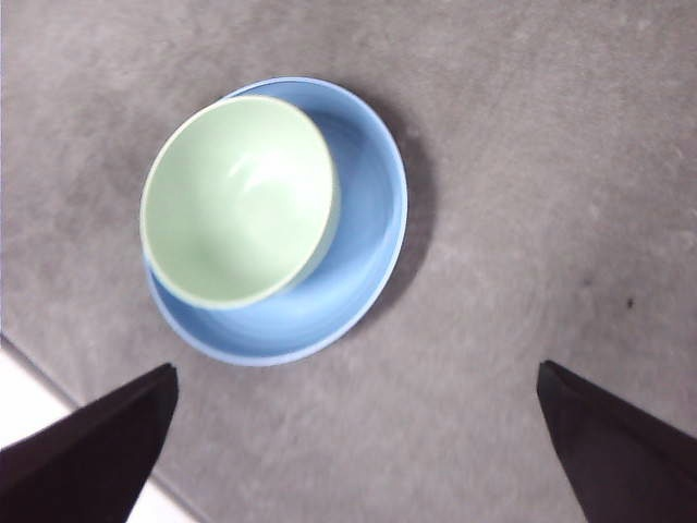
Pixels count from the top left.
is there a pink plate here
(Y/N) N
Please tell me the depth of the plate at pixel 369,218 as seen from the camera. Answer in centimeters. 32.7 centimeters
